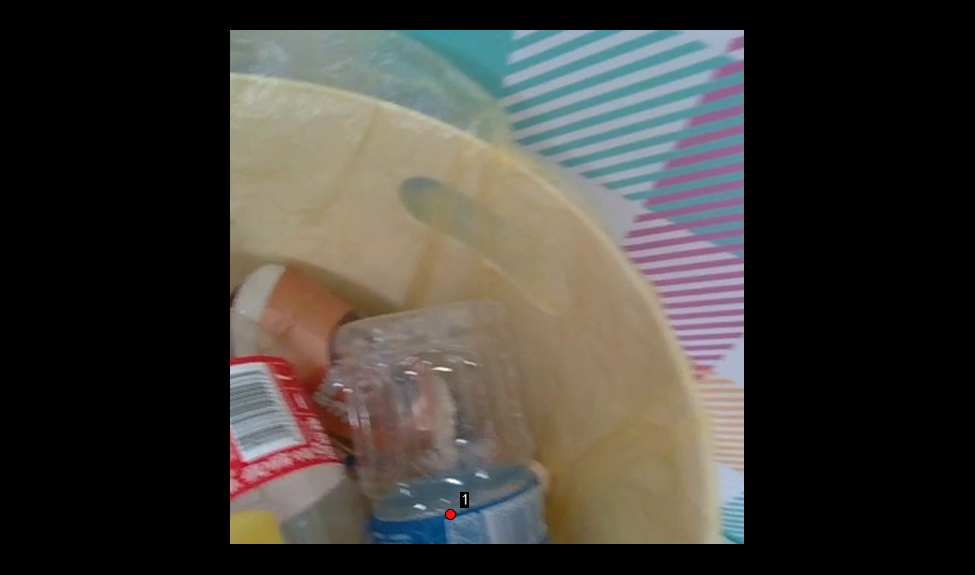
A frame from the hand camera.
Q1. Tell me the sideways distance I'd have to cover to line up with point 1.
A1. left 1.6 inches

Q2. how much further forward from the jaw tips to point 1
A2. 3.2 inches

